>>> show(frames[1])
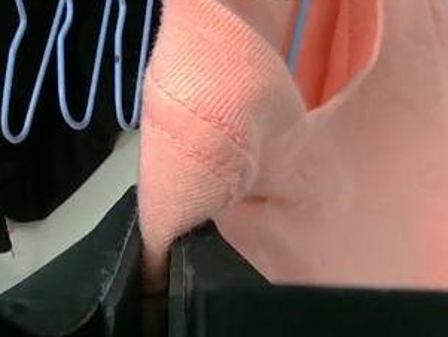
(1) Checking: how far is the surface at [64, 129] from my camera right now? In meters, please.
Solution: About 0.606 meters
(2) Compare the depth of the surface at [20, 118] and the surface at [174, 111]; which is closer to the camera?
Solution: The surface at [174, 111]
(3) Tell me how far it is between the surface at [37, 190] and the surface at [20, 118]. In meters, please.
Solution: About 0.094 meters
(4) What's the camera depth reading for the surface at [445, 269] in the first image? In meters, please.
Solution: About 0.420 meters
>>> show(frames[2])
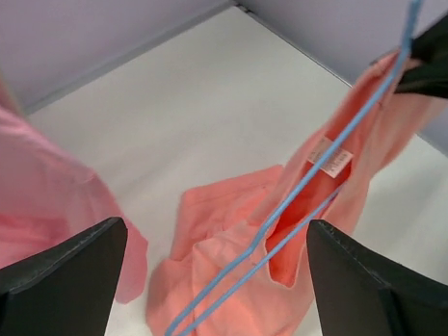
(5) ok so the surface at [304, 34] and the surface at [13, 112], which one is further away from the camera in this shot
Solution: The surface at [304, 34]
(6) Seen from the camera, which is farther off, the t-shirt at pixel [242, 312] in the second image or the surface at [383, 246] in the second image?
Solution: The surface at [383, 246] in the second image
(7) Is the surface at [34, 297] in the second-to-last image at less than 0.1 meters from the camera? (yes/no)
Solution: Yes
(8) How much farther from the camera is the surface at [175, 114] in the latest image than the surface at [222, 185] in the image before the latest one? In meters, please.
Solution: 0.578 meters
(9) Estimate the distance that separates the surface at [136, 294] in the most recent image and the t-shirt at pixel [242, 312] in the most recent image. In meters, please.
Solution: About 0.126 meters
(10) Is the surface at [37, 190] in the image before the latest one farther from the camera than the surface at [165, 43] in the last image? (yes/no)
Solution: No
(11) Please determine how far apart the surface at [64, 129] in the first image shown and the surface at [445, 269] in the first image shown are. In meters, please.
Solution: About 0.388 meters
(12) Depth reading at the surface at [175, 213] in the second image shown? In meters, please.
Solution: About 0.582 meters
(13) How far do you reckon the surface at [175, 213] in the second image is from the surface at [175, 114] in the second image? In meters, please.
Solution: About 0.200 meters
